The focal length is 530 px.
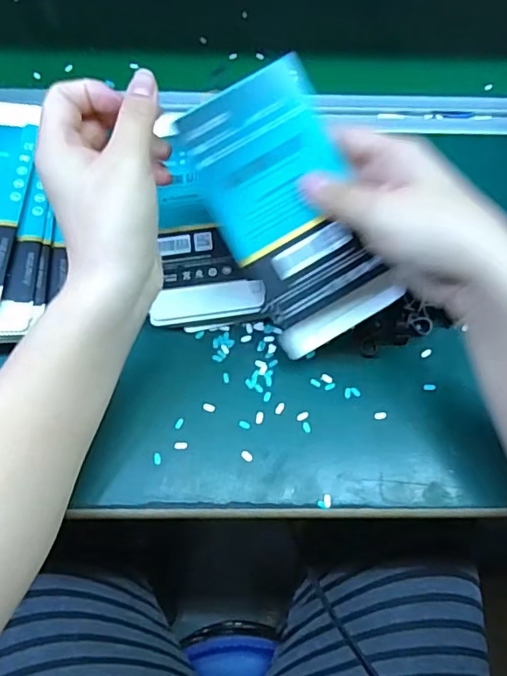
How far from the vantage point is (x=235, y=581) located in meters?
0.982

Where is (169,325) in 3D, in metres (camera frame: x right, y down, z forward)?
(-0.057, -0.008, 0.360)

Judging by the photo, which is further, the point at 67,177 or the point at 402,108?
the point at 402,108

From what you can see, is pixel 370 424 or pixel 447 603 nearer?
pixel 370 424

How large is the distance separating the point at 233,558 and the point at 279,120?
87.0cm

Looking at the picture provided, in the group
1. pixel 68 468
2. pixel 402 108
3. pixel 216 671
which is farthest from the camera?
pixel 216 671

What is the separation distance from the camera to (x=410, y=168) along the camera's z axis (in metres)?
0.275

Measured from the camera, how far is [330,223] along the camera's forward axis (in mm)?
312

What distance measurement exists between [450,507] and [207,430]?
156mm

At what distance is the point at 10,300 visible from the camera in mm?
335

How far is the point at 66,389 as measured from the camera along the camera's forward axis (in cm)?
27.6

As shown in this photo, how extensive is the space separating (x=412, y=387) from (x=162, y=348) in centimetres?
16.9

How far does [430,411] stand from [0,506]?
0.847 ft

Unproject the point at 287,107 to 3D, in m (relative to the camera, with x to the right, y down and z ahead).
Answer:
(0.019, -0.130, 0.300)

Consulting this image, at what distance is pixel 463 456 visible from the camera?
33.7 cm

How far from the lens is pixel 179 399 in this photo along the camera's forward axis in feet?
1.140

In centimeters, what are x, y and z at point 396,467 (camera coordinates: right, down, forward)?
(8.9, 8.1, 33.4)

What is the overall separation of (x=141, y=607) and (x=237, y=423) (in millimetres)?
299

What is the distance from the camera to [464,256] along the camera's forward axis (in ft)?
0.852

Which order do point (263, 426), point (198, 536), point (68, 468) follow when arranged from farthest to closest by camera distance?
point (198, 536), point (263, 426), point (68, 468)

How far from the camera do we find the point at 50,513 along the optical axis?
294mm

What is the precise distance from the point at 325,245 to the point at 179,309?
0.110 m

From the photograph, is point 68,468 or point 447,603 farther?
point 447,603
